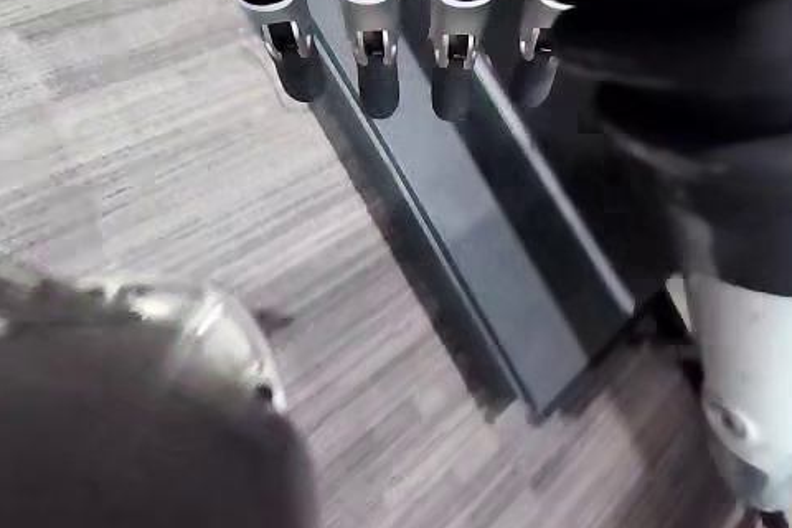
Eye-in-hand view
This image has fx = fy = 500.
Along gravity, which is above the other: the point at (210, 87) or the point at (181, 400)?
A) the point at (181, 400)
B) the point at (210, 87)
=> A) the point at (181, 400)
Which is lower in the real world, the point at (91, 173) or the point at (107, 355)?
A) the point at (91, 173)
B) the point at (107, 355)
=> A) the point at (91, 173)
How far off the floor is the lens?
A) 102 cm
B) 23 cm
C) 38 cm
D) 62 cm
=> D) 62 cm
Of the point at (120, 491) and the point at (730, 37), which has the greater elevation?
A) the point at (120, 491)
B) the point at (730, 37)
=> B) the point at (730, 37)
